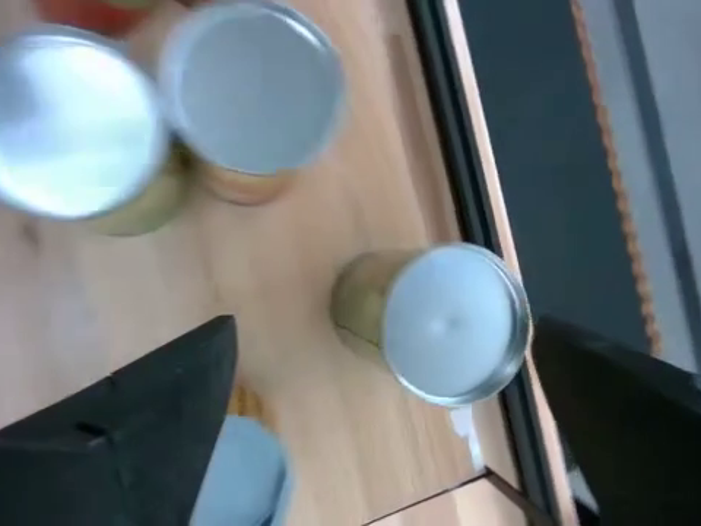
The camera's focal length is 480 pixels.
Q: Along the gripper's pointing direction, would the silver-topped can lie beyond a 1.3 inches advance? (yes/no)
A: yes
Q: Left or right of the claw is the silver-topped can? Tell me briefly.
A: In the photo, the silver-topped can is found to the right of the gripper.
